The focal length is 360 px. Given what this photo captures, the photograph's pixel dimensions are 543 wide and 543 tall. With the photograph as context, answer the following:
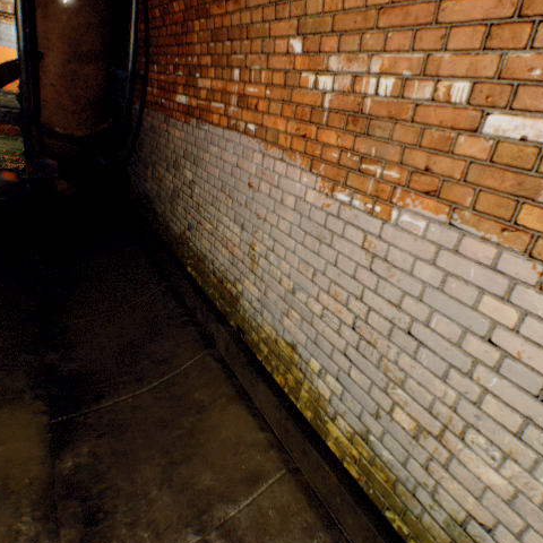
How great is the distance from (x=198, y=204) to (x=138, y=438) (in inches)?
86.1

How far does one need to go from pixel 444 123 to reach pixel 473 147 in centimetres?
17

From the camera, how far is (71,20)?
3.57m

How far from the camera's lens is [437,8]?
1.39 metres

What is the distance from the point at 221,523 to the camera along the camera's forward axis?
229 centimetres

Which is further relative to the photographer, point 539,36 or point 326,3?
point 326,3

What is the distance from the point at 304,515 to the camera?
2229mm

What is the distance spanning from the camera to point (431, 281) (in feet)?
5.38

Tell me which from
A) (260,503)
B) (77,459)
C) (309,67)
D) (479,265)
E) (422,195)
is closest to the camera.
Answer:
(479,265)

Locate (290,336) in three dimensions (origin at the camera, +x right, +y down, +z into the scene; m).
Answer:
(0.13, 0.45, 2.60)

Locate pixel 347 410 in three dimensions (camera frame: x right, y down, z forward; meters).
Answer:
(0.44, 0.80, 2.19)

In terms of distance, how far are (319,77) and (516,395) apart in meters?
1.79

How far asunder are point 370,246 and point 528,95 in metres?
0.89

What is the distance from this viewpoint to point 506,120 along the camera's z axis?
129 cm

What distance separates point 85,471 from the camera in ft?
8.21

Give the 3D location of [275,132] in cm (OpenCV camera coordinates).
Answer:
(2, -96, 245)

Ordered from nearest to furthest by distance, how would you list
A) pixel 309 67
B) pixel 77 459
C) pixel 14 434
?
pixel 309 67, pixel 77 459, pixel 14 434

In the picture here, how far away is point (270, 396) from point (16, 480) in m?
1.82

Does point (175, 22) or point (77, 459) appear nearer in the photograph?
point (77, 459)

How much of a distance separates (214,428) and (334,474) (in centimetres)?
97

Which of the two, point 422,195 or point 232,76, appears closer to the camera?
point 422,195

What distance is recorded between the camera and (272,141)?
2.50m

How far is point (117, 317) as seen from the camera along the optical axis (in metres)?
3.96
